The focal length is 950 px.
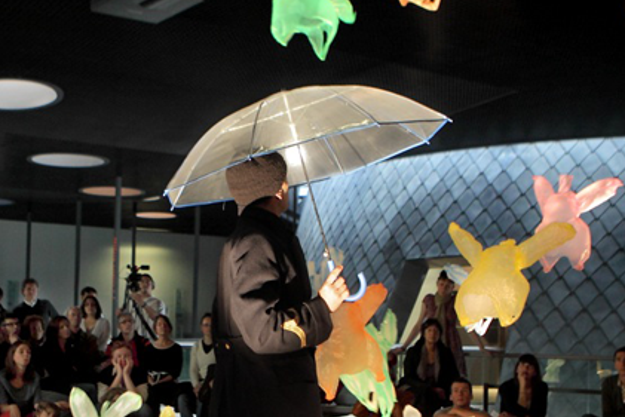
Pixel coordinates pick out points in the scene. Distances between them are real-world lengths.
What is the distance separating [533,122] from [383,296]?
6.61m

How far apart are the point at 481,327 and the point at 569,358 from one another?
20.2ft

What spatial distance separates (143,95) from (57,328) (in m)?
2.35

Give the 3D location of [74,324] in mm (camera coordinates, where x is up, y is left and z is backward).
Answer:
(-1070, 2206, -8580)

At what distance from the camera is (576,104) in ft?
29.8

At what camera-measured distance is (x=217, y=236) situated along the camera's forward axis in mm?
18650

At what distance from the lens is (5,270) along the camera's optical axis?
17105 mm

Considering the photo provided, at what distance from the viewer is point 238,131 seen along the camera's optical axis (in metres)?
3.35

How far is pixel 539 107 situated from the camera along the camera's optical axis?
30.1 feet

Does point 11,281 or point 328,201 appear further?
point 11,281

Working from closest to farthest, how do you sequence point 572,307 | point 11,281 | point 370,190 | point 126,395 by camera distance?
point 126,395 < point 572,307 < point 370,190 < point 11,281

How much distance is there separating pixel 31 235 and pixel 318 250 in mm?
6402

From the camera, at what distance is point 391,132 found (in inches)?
157

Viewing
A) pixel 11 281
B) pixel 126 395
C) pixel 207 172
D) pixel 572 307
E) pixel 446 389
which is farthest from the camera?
pixel 11 281

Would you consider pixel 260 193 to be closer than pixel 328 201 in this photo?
Yes

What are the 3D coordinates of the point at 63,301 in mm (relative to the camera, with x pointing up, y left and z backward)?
(-1759, 4724, -17504)

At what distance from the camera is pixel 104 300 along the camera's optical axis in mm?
18181

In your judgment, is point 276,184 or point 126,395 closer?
point 276,184

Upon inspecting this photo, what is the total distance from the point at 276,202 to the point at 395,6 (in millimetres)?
3576

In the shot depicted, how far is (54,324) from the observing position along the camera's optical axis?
25.9ft

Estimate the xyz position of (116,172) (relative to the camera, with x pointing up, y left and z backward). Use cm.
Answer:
(49, 267, -1276)

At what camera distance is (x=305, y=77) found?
810 cm

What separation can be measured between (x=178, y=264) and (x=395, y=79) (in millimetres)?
10995
